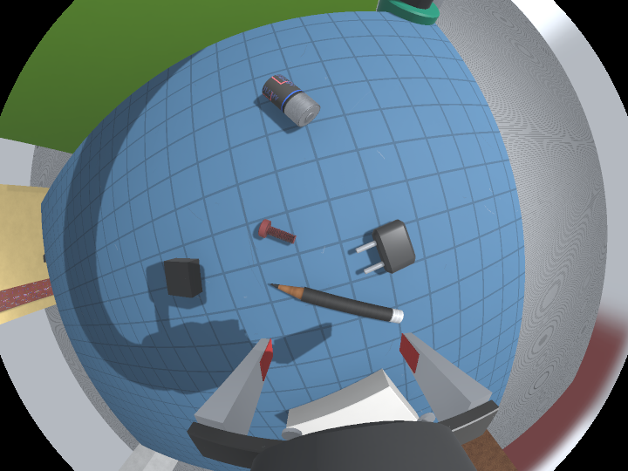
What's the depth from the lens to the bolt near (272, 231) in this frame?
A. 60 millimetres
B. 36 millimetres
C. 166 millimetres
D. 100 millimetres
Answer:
C
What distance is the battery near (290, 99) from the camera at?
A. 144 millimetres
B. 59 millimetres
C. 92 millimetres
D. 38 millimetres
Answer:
A
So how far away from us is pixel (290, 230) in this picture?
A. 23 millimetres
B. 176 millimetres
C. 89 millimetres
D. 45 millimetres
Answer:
B
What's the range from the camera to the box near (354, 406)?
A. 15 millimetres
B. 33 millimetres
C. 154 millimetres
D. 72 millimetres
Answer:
C
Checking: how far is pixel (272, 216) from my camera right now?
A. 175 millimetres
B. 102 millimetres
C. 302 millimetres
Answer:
A
